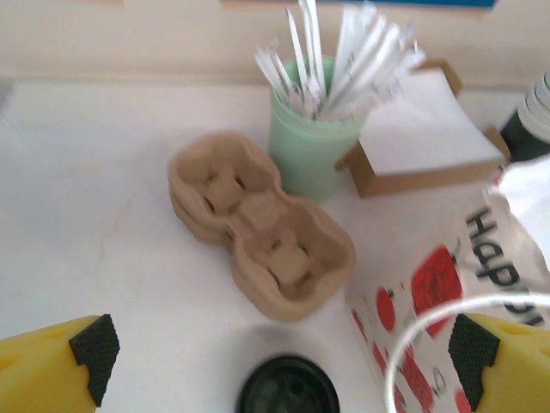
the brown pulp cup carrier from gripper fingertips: 9 inches
